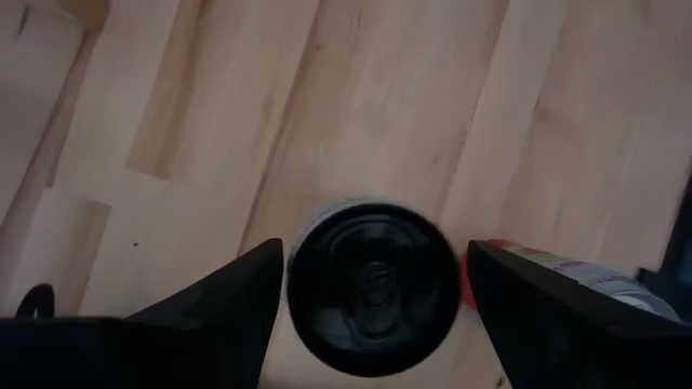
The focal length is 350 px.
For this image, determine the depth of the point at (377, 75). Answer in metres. approximately 0.259 metres
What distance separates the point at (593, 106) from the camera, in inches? approximately 11.1 inches
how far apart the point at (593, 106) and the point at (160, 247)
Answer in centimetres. approximately 34.9 centimetres
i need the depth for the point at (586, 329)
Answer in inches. approximately 2.4 inches
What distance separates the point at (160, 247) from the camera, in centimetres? approximately 24.2 centimetres
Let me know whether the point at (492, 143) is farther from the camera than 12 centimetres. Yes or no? yes
